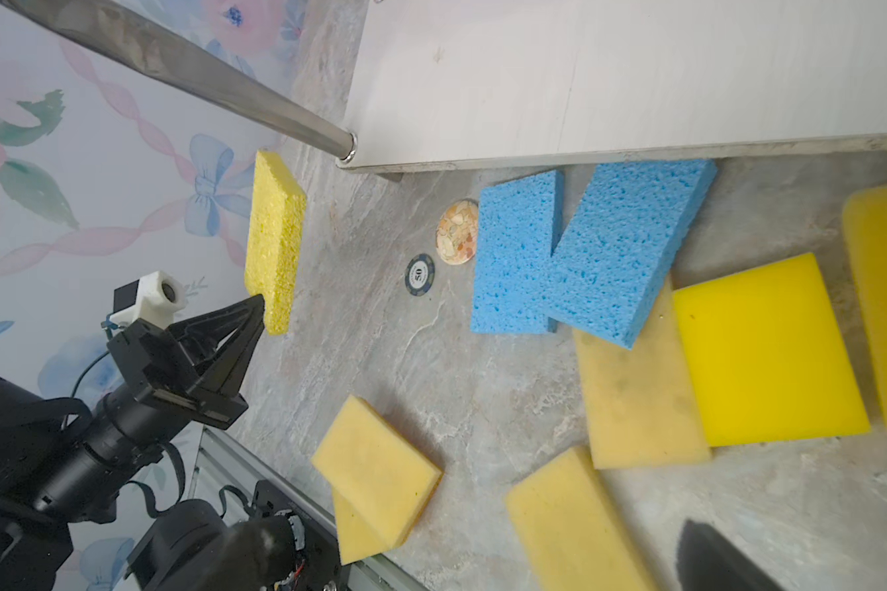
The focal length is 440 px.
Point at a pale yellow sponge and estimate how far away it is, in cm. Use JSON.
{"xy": [637, 386], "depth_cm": 27.5}
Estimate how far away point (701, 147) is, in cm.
23.4
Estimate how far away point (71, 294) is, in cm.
57.1
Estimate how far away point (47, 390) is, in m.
0.563
